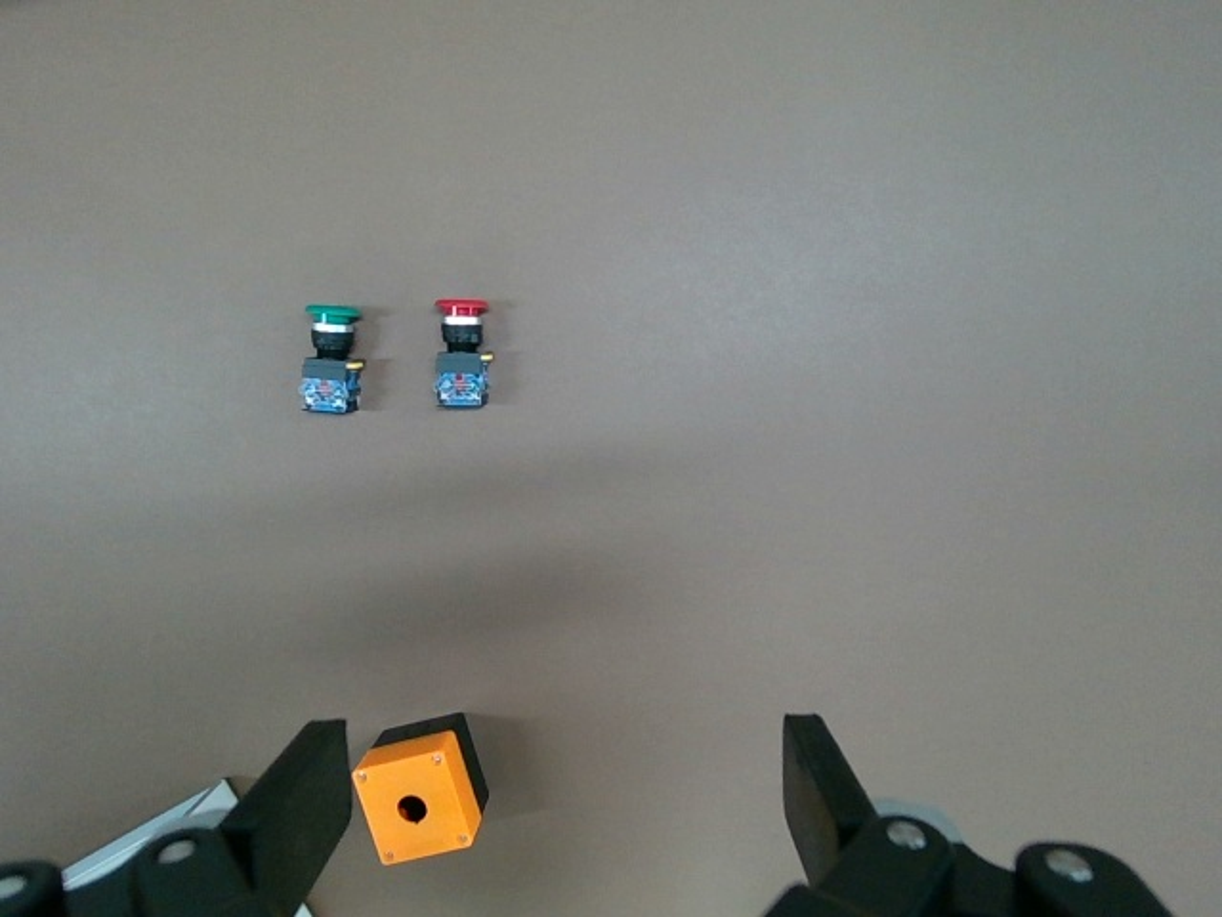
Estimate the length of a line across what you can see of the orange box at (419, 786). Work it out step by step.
True span ≈ 9.8 cm
Edges: (402, 728), (440, 854)
Span in pixels = √((440 − 402)² + (854 − 728)²) = 132 px
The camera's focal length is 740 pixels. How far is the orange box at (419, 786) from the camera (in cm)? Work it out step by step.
Depth = focal length × true span / span in pixels = 740 × 9.8 / 132 = 54.9 cm
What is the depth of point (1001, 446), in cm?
54.7
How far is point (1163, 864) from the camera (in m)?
0.583
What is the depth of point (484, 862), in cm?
61.5
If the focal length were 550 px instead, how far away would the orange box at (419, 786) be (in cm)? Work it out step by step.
Depth = focal length × true span / span in pixels = 550 × 9.8 / 132 = 40.8 cm
